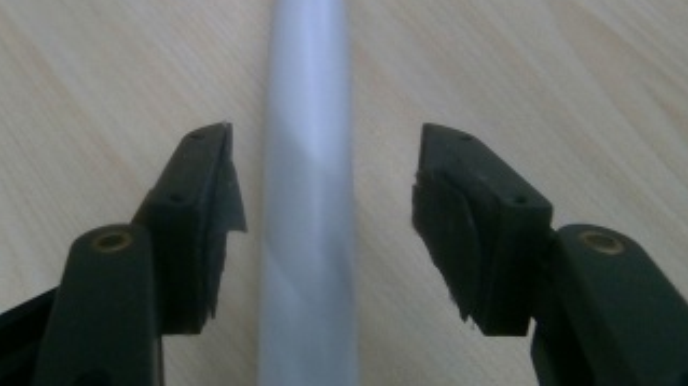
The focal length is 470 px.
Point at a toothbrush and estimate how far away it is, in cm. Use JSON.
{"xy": [307, 287], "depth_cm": 10.4}
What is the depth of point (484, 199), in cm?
7.5
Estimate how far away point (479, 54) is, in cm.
16.0
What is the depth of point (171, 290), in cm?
7.1
